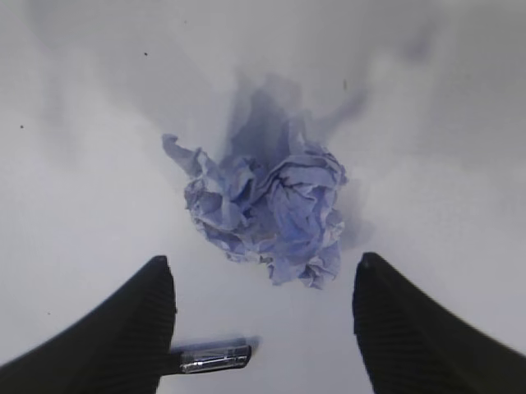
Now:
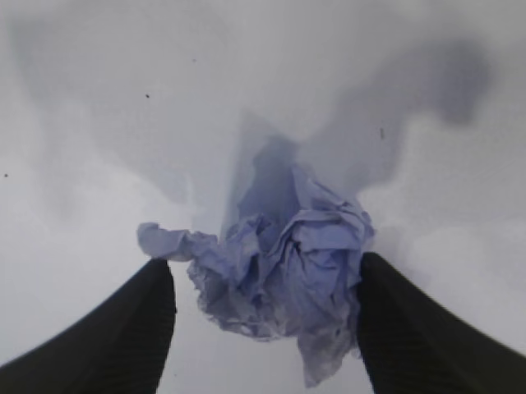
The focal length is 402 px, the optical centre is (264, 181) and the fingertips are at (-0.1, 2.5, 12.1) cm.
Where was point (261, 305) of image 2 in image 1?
[249, 217]
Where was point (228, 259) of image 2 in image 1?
[228, 180]
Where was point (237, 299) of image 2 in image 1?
[230, 210]
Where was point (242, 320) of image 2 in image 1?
[229, 229]
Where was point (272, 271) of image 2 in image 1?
[258, 199]
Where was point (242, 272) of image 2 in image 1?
[238, 189]
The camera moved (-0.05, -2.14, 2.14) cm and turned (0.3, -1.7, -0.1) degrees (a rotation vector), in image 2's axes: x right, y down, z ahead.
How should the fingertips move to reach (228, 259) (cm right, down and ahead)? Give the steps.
Same point in image 1: (228, 180)
Lens distortion: small
With the camera's turn undone = (228, 180) rotated by (-0.3, 1.7, 0.1) degrees = (240, 182)
Shift in y = 182 - 259 = -77 px
Pixels from centre = 182 - 181 = 1 px
Depth = (focal length · move down - pixels from centre · move ahead) / shift = (402 · (-2.14) - 1 · 2.14) / (-77) = (-860.28 - 2.14) / (-77) = -862.42 / (-77) = 11.2 cm
Right of the camera = (x - centre x) · depth / focal length = (228 - 264) · 11.2 / 402 = -1.0 cm
Down from the camera = (y - centre y) · depth / focal length = (259 - 181) · 11.2 / 402 = 2.2 cm
From the fingertips = (right, down, depth) - fingertips = (-1.0, 2.2, 11.2) - (-0.1, 2.5, 12.1) = (-0.9, -0.3, -0.9) cm
Is that point where the fingertips would close? yes
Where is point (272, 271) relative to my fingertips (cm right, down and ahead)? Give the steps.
Same point in image 1: (258, 199)
Lens distortion: small
With the camera's turn undone = (258, 199) rotated by (-0.3, 1.7, 0.1) degrees = (270, 201)
Shift in y = 201 - 271 = -70 px
Pixels from centre = 201 - 181 = 20 px
Depth = (focal length · move down - pixels from centre · move ahead) / shift = (402 · (-2.14) - 20 · 2.14) / (-70) = (-860.28 - 42.8) / (-70) = -903.08 / (-70) = 12.9 cm
Right of the camera = (x - centre x) · depth / focal length = (272 - 264) · 12.9 / 402 = 0.3 cm
Down from the camera = (y - centre y) · depth / focal length = (271 - 181) · 12.9 / 402 = 2.9 cm
From the fingertips = (right, down, depth) - fingertips = (0.3, 2.9, 12.9) - (-0.1, 2.5, 12.1) = (0.4, 0.4, 0.8) cm
Is that point where the fingertips would close? maybe
